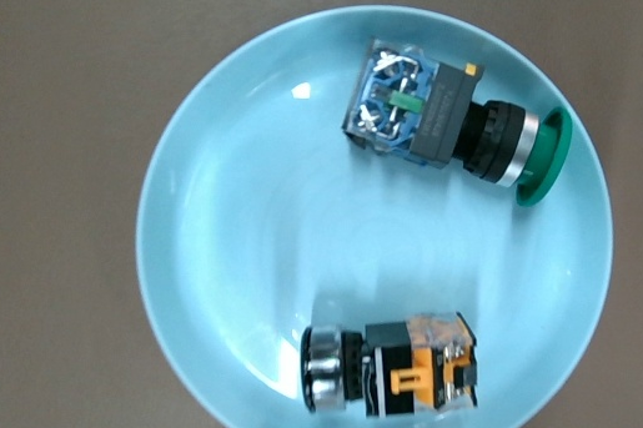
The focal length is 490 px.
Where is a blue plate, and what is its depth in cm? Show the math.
Pixel: (279, 228)
Endpoints: (137, 241), (611, 241)
Size in pixels = 611 - 137 = 474 px
Actual size ~ 18.2 cm
Distance = focal length * actual size / size in pixels = 490 * 18.2 / 474 = 18.8 cm
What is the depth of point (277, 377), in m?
0.212
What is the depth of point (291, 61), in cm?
18.0
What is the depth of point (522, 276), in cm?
21.2
